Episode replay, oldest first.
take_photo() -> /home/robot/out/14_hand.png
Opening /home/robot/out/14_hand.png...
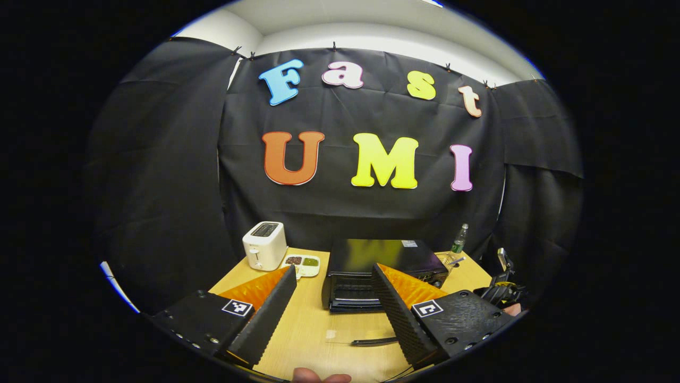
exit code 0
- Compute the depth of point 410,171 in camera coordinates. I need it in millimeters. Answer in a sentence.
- Point 410,171 lies at roughly 760mm from the camera.
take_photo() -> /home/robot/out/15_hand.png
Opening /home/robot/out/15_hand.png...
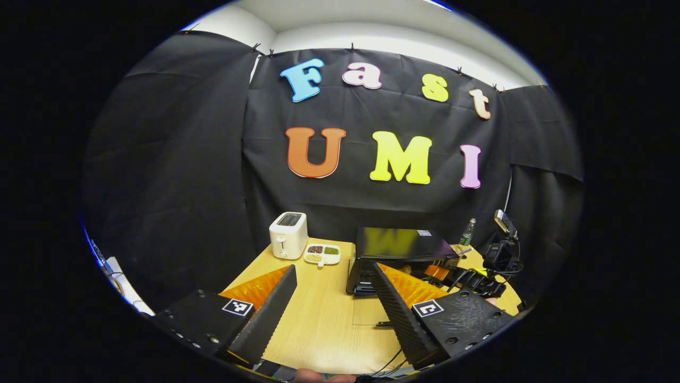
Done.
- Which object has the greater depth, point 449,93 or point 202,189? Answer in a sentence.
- Of point 449,93 and point 202,189, the more distant from the viewpoint is point 449,93.
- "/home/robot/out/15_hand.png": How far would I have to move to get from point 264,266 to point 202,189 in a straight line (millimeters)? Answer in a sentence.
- The actual distance between point 264,266 and point 202,189 is close to 452mm.
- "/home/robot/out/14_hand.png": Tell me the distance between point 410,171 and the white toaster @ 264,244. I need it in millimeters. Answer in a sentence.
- The straight-line distance between point 410,171 and the white toaster @ 264,244 is 718mm.
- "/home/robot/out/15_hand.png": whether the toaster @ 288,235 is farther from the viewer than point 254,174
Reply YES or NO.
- NO
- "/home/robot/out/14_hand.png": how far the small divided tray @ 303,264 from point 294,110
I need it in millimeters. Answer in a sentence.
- Going straight from the small divided tray @ 303,264 to point 294,110 covers 775mm.
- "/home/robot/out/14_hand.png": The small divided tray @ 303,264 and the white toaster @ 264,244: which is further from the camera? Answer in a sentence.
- Comparing the small divided tray @ 303,264 with the white toaster @ 264,244, the object at greater depth is the small divided tray.
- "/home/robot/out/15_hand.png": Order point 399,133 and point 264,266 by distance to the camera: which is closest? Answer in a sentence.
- For point 399,133 versus point 264,266, closer to the camera is point 264,266.
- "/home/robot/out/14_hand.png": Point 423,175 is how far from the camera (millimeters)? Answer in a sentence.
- Looking through the camera, point 423,175 is about 752mm away.
